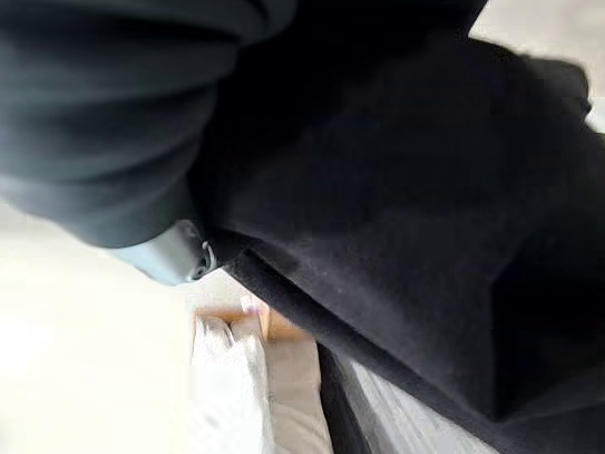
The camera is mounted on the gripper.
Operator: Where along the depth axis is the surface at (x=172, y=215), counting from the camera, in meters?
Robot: around 0.091 m
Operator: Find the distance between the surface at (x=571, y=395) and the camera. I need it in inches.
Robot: around 4.1 in
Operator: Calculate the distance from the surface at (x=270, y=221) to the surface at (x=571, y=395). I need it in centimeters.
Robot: around 11.1 cm
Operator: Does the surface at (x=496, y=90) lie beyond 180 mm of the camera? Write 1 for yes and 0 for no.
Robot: 0
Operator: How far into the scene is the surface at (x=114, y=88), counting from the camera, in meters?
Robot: around 0.059 m
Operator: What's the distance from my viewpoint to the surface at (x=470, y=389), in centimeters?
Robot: around 10.5 cm
